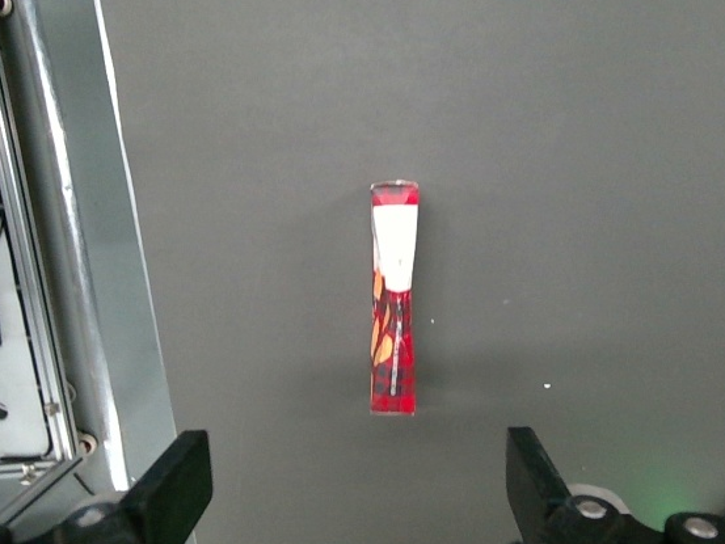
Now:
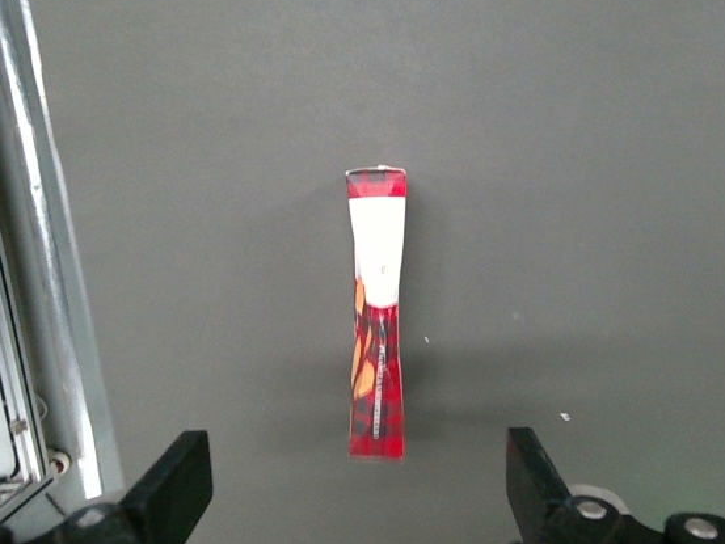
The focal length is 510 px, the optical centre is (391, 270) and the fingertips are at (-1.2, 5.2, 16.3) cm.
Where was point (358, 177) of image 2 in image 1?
[381, 190]
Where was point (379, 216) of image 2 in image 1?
[397, 220]
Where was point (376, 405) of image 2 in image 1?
[394, 370]
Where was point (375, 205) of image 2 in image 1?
[393, 211]
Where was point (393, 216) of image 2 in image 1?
[408, 220]
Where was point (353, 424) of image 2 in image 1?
[374, 386]
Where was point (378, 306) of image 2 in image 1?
[396, 291]
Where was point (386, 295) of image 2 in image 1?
[402, 282]
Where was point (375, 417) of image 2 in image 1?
[393, 379]
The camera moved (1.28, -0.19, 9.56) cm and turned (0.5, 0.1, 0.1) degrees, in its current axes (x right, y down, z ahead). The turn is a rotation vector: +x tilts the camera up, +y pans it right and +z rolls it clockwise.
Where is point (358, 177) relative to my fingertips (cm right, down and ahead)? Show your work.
Match in image 1: (381, 190)
Lens distortion: small
With the camera's turn undone = (381, 190) rotated by (-0.5, -0.1, -0.1) degrees = (380, 195)
Disparity in x = 380 − 358 = 22 px
Pixels from centre = 380 − 391 = -11 px
Depth = (focal length × move right − pixels from centre × move ahead) / disparity = (510 × 1.28 − (-11) × 9.56) / 22 = (652.8 − (-105.16)) / 22 = 757.96 / 22 = 34.5 cm
Right of the camera = (x − centre x) × depth / focal length = (358 − 391) × 34.5 / 510 = -2.2 cm
Down from the camera = (y − centre y) × depth / focal length = (177 − 270) × 34.5 / 510 = -6.3 cm
From the fingertips = (right, down, depth) − fingertips = (-2.2, -6.3, 34.5) − (-1.2, 5.2, 16.3) = (-1.0, -11.5, 18.2) cm
Is that point where the fingertips would close? no
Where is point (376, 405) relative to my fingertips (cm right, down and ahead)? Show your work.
Match in image 1: (394, 370)
Lens distortion: small
With the camera's turn undone = (394, 370) rotated by (-0.5, -0.1, -0.1) degrees = (393, 375)
Disparity in y = 375 − 405 = -30 px
Pixels from centre = 375 − 270 = 105 px
Depth = (focal length × move down − pixels from centre × move ahead) / disparity = (510 × (-0.19) − 105 × 9.56) / (-30) = (-96.9 − 1003.8) / (-30) = -1100.7 / (-30) = 36.7 cm
Right of the camera = (x − centre x) × depth / focal length = (376 − 391) × 36.7 / 510 = -1.1 cm
Down from the camera = (y − centre y) × depth / focal length = (405 − 270) × 36.7 / 510 = 9.7 cm
From the fingertips = (right, down, depth) − fingertips = (-1.1, 9.7, 36.7) − (-1.2, 5.2, 16.3) = (0.1, 4.5, 20.4) cm
Is that point where the fingertips would close? no
